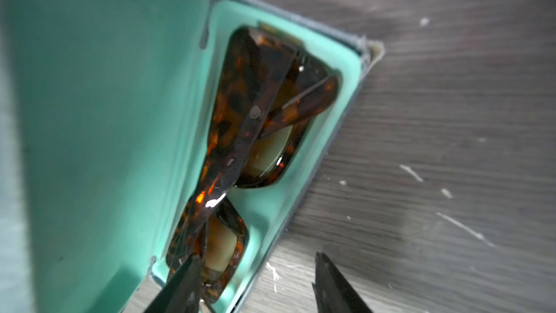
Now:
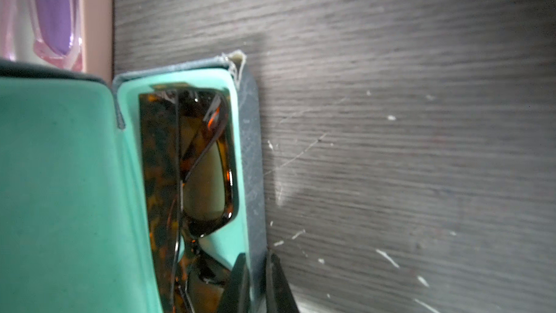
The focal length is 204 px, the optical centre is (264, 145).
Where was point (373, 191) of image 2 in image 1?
[401, 103]
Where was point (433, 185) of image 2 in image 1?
[465, 90]
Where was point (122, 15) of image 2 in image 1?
out of view
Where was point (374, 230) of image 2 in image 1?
[399, 145]
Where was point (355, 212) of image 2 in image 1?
[381, 128]
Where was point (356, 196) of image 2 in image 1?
[382, 111]
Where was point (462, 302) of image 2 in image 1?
[486, 211]
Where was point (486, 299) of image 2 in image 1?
[511, 205]
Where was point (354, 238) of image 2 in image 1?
[378, 155]
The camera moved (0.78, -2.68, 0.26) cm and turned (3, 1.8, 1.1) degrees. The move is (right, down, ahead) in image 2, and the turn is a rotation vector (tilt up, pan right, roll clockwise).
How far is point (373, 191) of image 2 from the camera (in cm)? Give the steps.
Match in image 1: (401, 103)
Lens distortion: small
Without the rotation = (401, 103) rotated by (-3, -1.8, -1.1) degrees = (390, 112)
Shift in y = 112 - 191 = -79 px
Pixels from centre = 112 - 145 = -33 px
Depth = (focal length * move down - pixels from centre * move ahead) / shift = (204 * (-2.68) - (-33) * 0.26) / (-79) = (-546.72 - (-8.58)) / (-79) = -538.14 / (-79) = 6.8 cm
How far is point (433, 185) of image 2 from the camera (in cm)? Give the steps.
Match in image 1: (465, 90)
Lens distortion: small
Without the rotation = (465, 90) rotated by (-3, -1.8, -1.1) degrees = (449, 99)
Shift in y = 99 - 185 = -86 px
Pixels from centre = 99 - 145 = -46 px
Depth = (focal length * move down - pixels from centre * move ahead) / shift = (204 * (-2.68) - (-46) * 0.26) / (-86) = (-546.72 - (-11.96)) / (-86) = -534.76 / (-86) = 6.2 cm
